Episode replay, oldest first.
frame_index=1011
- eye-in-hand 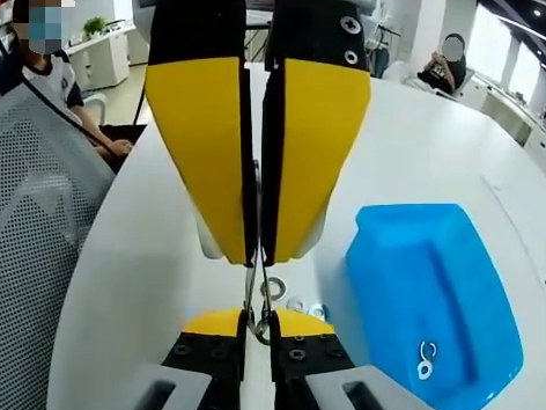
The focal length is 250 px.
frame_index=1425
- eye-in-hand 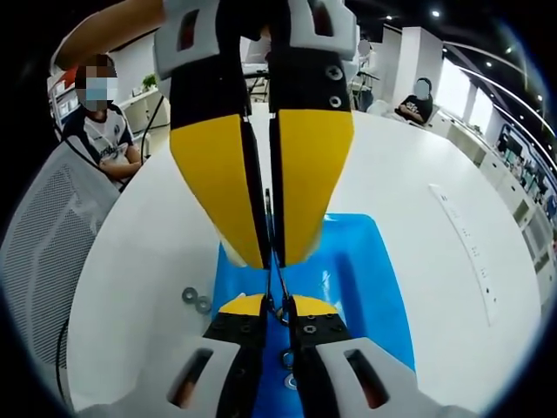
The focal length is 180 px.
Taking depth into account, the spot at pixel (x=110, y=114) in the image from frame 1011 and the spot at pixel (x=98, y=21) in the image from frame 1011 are 1813 mm apart.
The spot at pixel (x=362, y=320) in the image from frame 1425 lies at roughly 125 mm from the camera.
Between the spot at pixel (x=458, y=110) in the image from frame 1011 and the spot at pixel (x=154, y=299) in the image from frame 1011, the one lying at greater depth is the spot at pixel (x=458, y=110) in the image from frame 1011.
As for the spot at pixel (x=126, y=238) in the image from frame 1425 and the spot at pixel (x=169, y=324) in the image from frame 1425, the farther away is the spot at pixel (x=126, y=238) in the image from frame 1425.
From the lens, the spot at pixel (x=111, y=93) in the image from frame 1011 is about 2224 mm away.
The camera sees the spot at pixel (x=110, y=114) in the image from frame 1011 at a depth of 1839 mm.
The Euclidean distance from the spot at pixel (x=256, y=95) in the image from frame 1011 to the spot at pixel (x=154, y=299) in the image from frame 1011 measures 376 mm.
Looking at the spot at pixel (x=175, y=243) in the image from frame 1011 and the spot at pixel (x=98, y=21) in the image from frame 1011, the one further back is the spot at pixel (x=98, y=21) in the image from frame 1011.
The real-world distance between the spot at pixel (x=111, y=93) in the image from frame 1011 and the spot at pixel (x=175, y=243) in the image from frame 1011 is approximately 3049 mm.
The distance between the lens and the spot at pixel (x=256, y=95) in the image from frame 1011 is 413 mm.
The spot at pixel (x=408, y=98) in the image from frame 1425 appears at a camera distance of 1428 mm.
